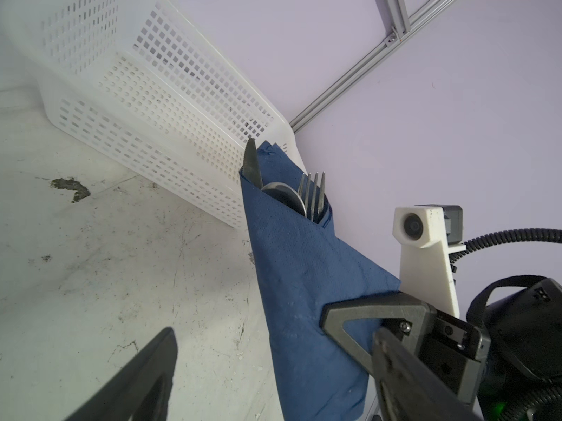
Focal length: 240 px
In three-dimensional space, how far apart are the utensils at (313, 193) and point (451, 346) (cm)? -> 13.9
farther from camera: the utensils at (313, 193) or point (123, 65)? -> point (123, 65)
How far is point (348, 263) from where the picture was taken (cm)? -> 17.1
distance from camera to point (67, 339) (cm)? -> 20.0
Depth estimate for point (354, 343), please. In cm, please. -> 16.5
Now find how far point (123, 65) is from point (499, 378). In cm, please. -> 56.3
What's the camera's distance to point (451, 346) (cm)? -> 16.9
